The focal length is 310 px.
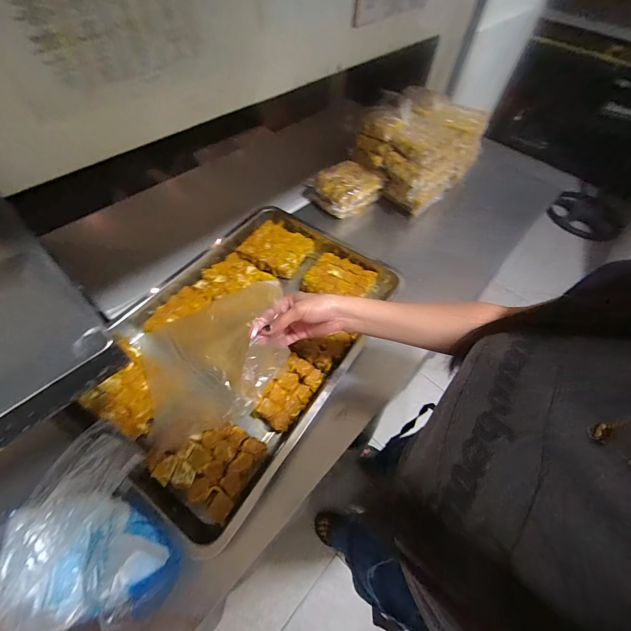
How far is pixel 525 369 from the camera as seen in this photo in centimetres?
22.4

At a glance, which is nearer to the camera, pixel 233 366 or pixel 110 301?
pixel 233 366

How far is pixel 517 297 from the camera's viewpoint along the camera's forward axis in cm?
174.2

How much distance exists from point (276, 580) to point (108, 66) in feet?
4.481

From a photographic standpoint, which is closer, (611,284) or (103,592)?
(611,284)

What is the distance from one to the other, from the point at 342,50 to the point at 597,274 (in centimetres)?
70.8

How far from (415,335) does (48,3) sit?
1.856 feet

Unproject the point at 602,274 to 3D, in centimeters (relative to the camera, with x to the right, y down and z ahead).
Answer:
(28.0, -4.0, 30.2)

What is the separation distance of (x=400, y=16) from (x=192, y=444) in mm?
986

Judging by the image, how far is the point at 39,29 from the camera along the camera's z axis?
1.126 feet

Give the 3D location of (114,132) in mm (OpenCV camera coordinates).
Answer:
(-293, -267, 452)

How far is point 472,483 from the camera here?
20.2 centimetres

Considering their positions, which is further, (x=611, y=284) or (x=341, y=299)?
(x=341, y=299)

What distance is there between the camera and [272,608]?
996mm

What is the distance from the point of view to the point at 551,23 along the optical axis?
59.79 inches

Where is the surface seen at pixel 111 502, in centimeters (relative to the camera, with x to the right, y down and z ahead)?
(-26.2, 24.0, 39.9)

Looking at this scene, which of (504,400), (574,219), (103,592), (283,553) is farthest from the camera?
(574,219)

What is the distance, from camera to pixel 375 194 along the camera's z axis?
0.808 metres

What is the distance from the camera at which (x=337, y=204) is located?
0.758 m

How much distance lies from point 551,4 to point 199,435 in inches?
85.69

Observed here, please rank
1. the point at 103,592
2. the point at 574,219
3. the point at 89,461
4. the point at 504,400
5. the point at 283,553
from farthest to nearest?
the point at 574,219 → the point at 283,553 → the point at 89,461 → the point at 103,592 → the point at 504,400

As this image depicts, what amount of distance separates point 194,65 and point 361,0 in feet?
1.294

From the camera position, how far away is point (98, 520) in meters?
0.391
